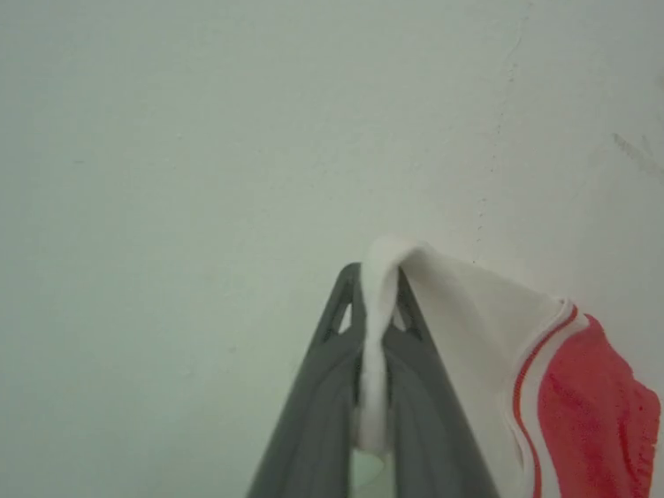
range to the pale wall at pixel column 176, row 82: 12.9 centimetres
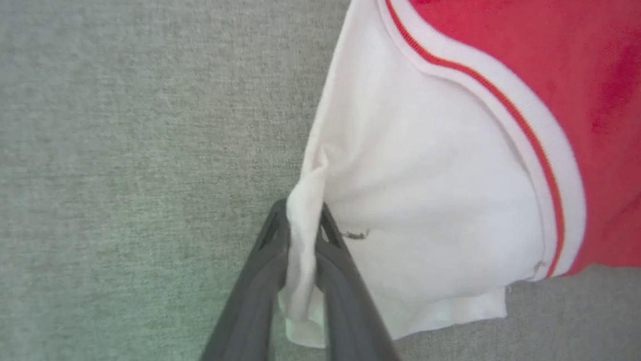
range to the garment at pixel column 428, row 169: 10.9 centimetres
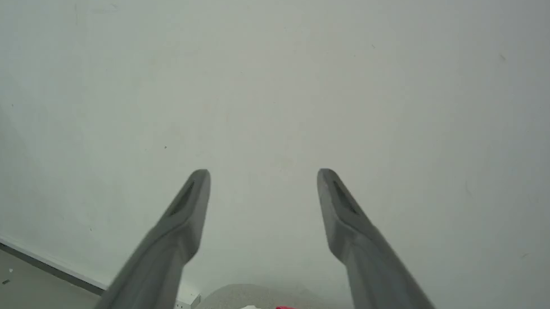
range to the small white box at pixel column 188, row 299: 77.6 centimetres
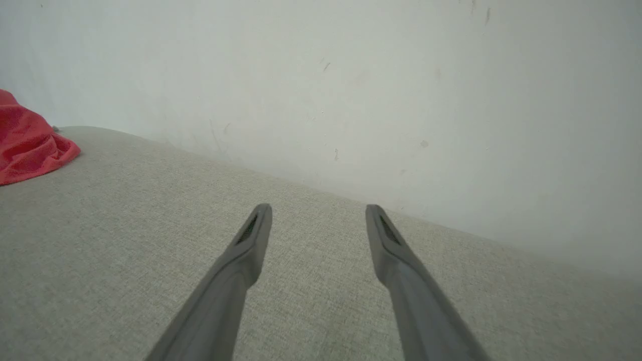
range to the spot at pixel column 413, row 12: 27.5 centimetres
